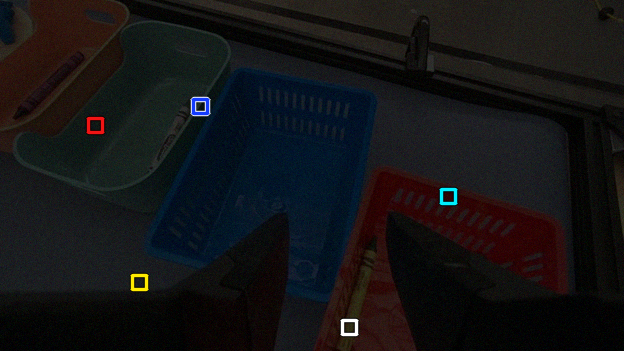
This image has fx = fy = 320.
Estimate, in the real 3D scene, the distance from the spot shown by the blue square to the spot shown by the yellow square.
around 131 millimetres

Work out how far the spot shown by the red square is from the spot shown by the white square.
around 244 millimetres

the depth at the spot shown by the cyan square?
around 197 millimetres

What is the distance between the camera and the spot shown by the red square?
around 251 millimetres

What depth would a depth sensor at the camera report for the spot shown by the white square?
around 197 millimetres

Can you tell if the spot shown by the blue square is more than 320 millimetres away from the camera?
no

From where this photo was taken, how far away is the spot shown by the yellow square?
around 220 millimetres

